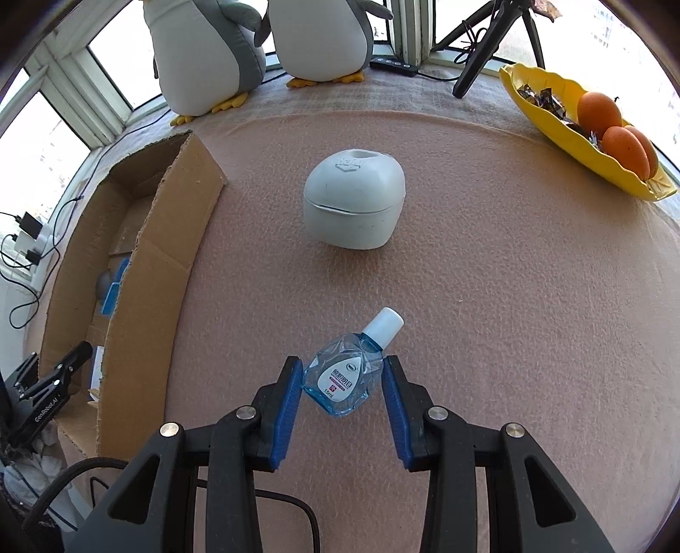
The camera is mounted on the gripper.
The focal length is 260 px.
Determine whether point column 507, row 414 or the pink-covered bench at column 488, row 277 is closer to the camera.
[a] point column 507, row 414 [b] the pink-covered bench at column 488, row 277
[a] point column 507, row 414
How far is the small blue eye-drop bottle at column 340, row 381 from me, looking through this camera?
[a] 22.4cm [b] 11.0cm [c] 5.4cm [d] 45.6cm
[b] 11.0cm
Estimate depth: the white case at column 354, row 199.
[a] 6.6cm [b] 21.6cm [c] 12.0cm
[c] 12.0cm
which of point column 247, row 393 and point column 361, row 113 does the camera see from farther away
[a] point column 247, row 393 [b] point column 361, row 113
[b] point column 361, row 113
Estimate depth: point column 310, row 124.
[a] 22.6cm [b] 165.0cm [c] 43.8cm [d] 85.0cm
[a] 22.6cm
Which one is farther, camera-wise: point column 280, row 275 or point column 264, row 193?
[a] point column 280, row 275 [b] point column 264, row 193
[b] point column 264, row 193
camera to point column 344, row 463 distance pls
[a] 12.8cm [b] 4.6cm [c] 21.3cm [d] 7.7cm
[a] 12.8cm
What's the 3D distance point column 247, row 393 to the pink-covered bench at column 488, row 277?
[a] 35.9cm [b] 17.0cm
[b] 17.0cm
